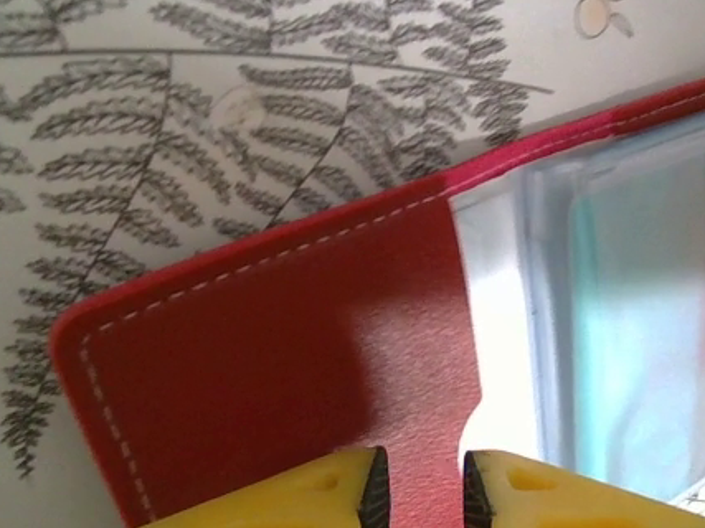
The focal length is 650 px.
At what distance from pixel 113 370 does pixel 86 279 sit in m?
0.01

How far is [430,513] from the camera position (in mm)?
115

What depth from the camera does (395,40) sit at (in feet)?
0.31

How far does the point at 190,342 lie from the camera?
0.284ft

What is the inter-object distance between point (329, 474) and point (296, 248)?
3.0 cm

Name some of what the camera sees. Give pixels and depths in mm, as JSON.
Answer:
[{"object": "teal card", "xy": [634, 315], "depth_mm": 121}, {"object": "red cover", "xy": [263, 340], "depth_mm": 90}]

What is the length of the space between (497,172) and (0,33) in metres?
0.07

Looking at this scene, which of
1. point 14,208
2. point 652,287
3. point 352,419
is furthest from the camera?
point 652,287

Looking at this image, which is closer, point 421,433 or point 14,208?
point 14,208

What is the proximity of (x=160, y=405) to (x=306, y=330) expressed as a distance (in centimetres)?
2.1

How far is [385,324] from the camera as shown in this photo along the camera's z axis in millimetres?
99

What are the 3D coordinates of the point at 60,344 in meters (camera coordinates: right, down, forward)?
(-0.035, 0.010, 0.081)

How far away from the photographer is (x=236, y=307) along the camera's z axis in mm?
88

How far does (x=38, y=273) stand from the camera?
0.08 m

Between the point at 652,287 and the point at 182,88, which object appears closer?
the point at 182,88

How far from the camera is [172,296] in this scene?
0.276 feet

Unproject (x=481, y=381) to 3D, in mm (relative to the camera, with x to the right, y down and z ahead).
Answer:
(23, 21, 113)

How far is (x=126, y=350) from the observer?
8.4cm
